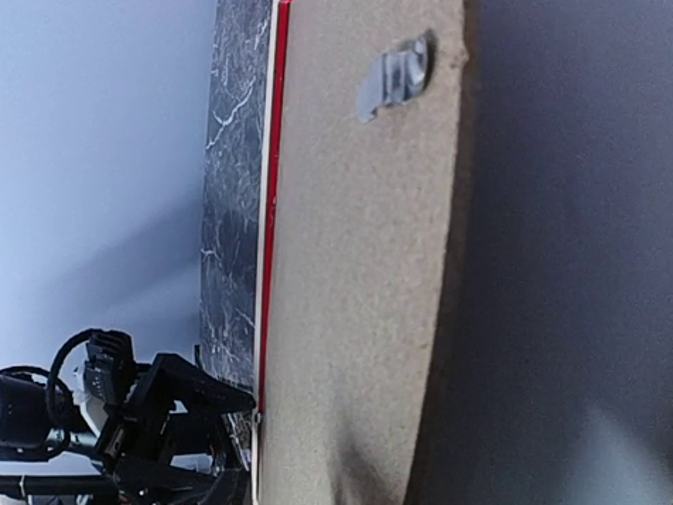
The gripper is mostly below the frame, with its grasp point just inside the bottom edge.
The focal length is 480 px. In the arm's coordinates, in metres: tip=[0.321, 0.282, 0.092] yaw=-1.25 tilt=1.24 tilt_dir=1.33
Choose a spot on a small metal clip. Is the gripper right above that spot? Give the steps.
Small metal clip: at (396, 79)
Where the gripper would land: (565, 423)
Gap right in the image: about 0.031 m (measured in the arm's xy plane; from this camera angle, the point appears left of the landing spot)
Gap up in the image: about 0.076 m
Image right, in the arm's axes = (cos(yaw), sin(yaw)) = (cos(-1.25), sin(-1.25)) = (0.315, -0.949)
Image up, in the arm's axes = (-sin(yaw), cos(yaw)) = (0.949, 0.315)
Move = gap right * image right + gap up * image up = 0.031 * (0.315, -0.949) + 0.076 * (0.949, 0.315) = (0.082, -0.005) m
Target = tip + move = (0.321, 0.282) + (0.082, -0.005) = (0.403, 0.277) m
Length of the move = sqrt(0.082^2 + (-0.005)^2) = 0.082 m
Lined up (within 0.02 m)? 0.082 >= 0.02, so no
